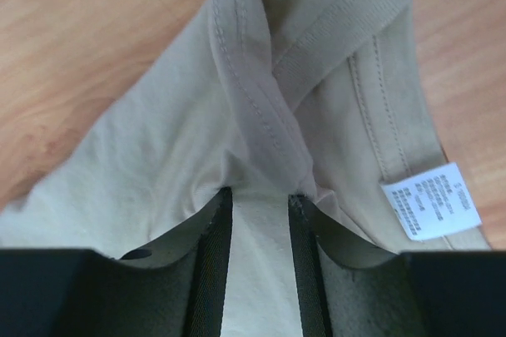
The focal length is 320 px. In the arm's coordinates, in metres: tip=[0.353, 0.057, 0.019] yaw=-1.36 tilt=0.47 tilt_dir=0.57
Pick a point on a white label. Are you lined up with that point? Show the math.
White label: at (431, 201)
Going straight down, the gripper lands at: (260, 198)
Offset right in the picture ≈ 0.071 m
Offset up in the picture ≈ 0.008 m
Picture right, in the arm's axes = (cos(yaw), sin(yaw)) = (cos(-1.36), sin(-1.36)) = (0.209, -0.978)
Picture up, in the arm's axes = (-sin(yaw), cos(yaw)) = (0.978, 0.209)
Move = offset right × picture right + offset up × picture up = 0.071 × (0.209, -0.978) + 0.008 × (0.978, 0.209) = (0.023, -0.068) m
Target = tip + move = (0.353, 0.057) + (0.023, -0.068) = (0.376, -0.011) m
Distance to move = √(0.023² + (-0.068)²) = 0.072 m
Lined up (within 0.02 m)? 0.072 ≥ 0.02, so no
